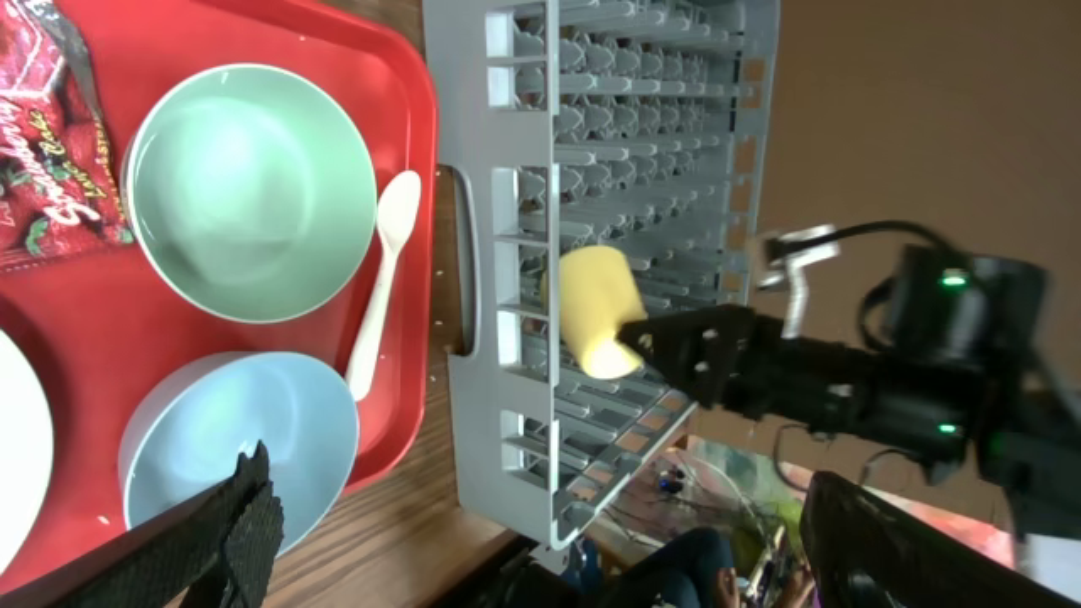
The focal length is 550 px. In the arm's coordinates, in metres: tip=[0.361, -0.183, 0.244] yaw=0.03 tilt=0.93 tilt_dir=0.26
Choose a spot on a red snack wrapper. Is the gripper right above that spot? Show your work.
Red snack wrapper: pixel (61, 211)
Going straight down, the gripper lands at: (87, 283)
Offset right in the picture ≈ -0.004 m
Offset up in the picture ≈ 0.032 m
Picture right, in the arm's axes = (cos(yaw), sin(yaw)) = (cos(0.03), sin(0.03)) = (1.000, 0.030)
Picture up, in the arm's axes = (-sin(yaw), cos(yaw)) = (-0.030, 1.000)
Move = offset right * picture right + offset up * picture up = -0.004 * (1.000, 0.030) + 0.032 * (-0.030, 1.000) = (-0.005, 0.032) m
Goal = tip + move = (0.361, -0.183) + (-0.005, 0.032) = (0.356, -0.151) m
Distance to move = sqrt((-0.005)^2 + 0.032^2) = 0.032 m
Lined up (within 0.02 m)? 0.032 >= 0.02, so no
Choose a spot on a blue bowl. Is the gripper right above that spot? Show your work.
Blue bowl: pixel (239, 399)
Going straight down, the gripper lands at: (87, 283)
Offset right in the picture ≈ 0.055 m
Offset up in the picture ≈ -0.077 m
Picture right, in the arm's axes = (cos(yaw), sin(yaw)) = (cos(0.03), sin(0.03)) = (1.000, 0.030)
Picture up, in the arm's axes = (-sin(yaw), cos(yaw)) = (-0.030, 1.000)
Move = offset right * picture right + offset up * picture up = 0.055 * (1.000, 0.030) + (-0.077) * (-0.030, 1.000) = (0.057, -0.075) m
Goal = tip + move = (0.361, -0.183) + (0.057, -0.075) = (0.418, -0.258) m
Distance to move = sqrt(0.057^2 + (-0.075)^2) = 0.094 m
Lined up (within 0.02 m)? 0.094 >= 0.02, so no
